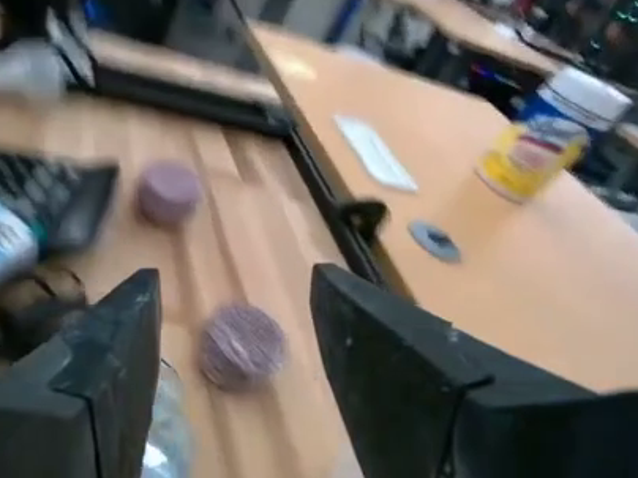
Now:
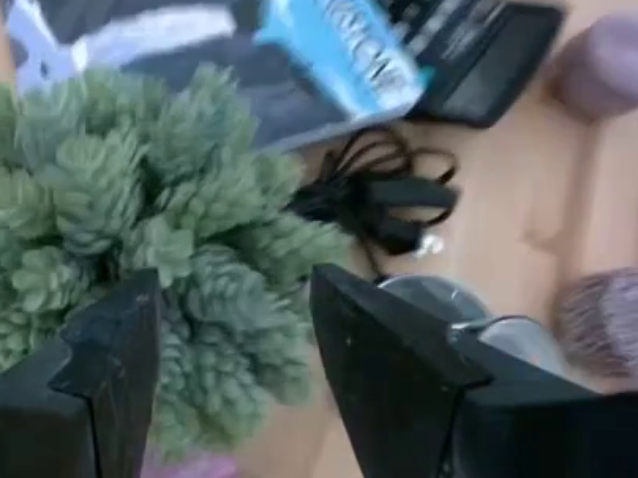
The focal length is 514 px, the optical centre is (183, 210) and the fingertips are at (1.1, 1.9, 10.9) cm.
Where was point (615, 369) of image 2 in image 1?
[240, 375]
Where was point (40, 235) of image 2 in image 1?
out of view
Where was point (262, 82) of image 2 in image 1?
out of view
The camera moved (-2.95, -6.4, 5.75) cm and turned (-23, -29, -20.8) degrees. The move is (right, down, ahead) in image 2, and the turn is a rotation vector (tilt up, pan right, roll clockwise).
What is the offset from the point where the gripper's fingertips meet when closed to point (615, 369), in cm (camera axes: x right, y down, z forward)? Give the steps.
Same point in image 1: (240, 375)
Lens distortion: small
With the camera's turn undone = (240, 375) rotated by (23, 29, 20.8) degrees = (494, 236)
Disparity in y = 236 - 369 = -133 px
Pixels from centre = 236 - 210 = 26 px
Depth = (focal length * move down - pixels from centre * move ahead) / disparity = (514 * (-6.4) - 26 * 5.75) / (-133) = (-3289.6 - 149.5) / (-133) = -3439.1 / (-133) = 25.9 cm
Right of the camera: about 22.1 cm
Down from the camera: about 8.1 cm
Offset = (right, down, depth) - fingertips = (22.1, 8.1, 25.9) - (1.1, 1.9, 10.9) = (21.0, 6.2, 15.0) cm
Would the fingertips close on that exact spot? no
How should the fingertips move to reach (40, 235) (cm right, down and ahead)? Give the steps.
Same point in image 1: out of view, so can't triangulate
Depth: about 15.6 cm
Right of the camera = (x - centre x) * depth / focal length = (40 - 183) * 15.6 / 514 = -4.3 cm
Down from the camera = (y - centre y) * depth / focal length = (235 - 210) * 15.6 / 514 = 0.8 cm
Offset = (right, down, depth) - fingertips = (-4.3, 0.8, 15.6) - (1.1, 1.9, 10.9) = (-5.4, -1.1, 4.7) cm
Would the fingertips close on that exact spot? no
